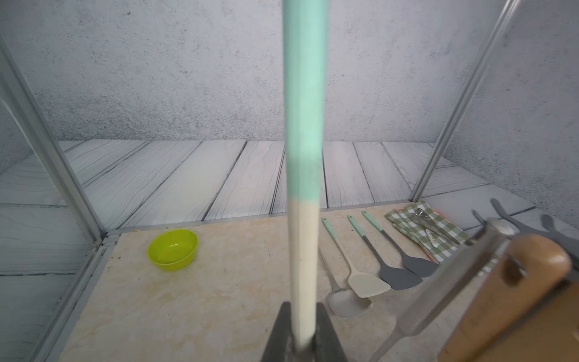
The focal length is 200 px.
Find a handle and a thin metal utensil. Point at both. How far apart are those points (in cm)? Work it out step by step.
Handle: at (366, 215), depth ≈ 75.8 cm
Thin metal utensil: at (348, 306), depth ≈ 47.7 cm
Offset across the image ≈ 21.9 cm
Depth offset = 75.8 - 47.7 = 28.1 cm
Total distance = sqrt(offset across the image^2 + depth offset^2) = sqrt(21.9^2 + 28.1^2) = 35.6 cm
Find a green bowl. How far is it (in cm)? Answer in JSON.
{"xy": [172, 250], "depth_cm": 53.2}
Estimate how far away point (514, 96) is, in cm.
61.3
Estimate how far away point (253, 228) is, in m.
0.635
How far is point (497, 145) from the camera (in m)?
0.662
